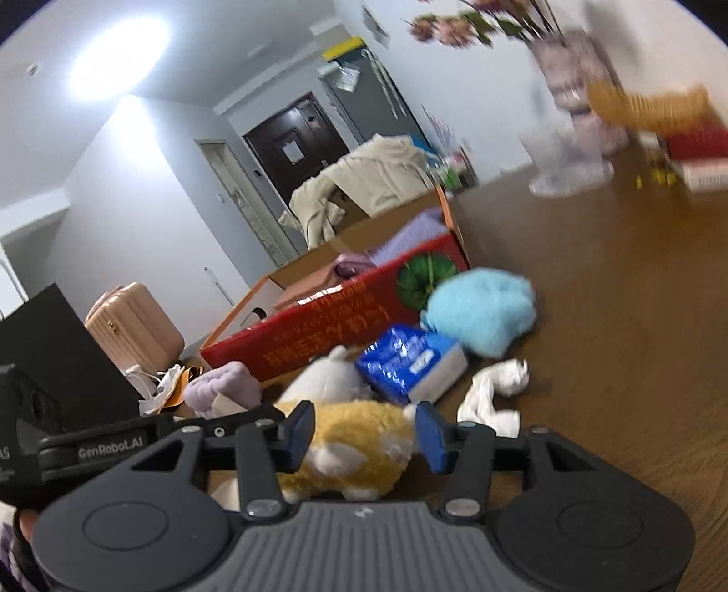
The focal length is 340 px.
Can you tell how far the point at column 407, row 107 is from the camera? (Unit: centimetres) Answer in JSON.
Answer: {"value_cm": 252.5}
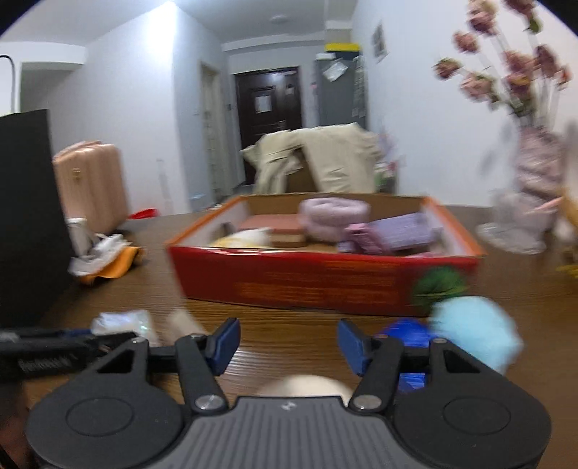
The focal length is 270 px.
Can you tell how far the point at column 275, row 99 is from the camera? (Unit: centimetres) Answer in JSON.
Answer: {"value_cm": 398.5}
